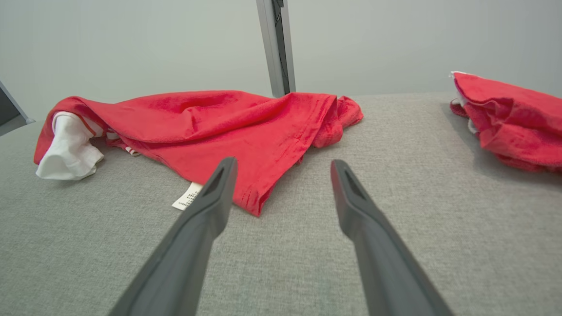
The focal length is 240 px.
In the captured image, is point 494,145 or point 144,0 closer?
point 494,145

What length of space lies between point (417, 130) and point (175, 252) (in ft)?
0.89

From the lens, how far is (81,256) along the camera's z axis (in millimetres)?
188

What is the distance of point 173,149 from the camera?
0.813 ft

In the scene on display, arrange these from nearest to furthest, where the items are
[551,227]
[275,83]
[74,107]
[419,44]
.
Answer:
[551,227] < [74,107] < [419,44] < [275,83]

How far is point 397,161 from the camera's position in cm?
22.2

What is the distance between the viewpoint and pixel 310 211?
189mm

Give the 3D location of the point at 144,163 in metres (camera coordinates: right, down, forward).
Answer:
(-0.158, 0.006, 0.276)

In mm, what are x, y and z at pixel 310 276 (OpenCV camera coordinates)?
(19, 75, 152)

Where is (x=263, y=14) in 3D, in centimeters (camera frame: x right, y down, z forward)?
(-4.3, -35.5, 57.5)

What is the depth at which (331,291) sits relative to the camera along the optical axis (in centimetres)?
14.4

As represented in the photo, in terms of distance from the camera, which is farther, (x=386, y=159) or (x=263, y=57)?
(x=263, y=57)

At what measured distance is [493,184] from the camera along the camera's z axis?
0.610 feet

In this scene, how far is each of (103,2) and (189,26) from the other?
0.24 meters

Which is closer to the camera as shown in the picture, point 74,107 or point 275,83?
point 74,107

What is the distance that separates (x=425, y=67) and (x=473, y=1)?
16.0cm

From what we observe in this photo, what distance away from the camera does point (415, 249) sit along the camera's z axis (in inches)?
6.08

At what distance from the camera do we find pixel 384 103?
33.2 centimetres

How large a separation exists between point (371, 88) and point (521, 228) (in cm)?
55.0

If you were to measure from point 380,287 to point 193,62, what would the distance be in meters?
0.74

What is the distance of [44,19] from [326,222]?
0.98 metres

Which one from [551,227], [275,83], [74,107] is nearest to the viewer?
[551,227]

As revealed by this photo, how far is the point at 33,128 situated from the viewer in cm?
46.7
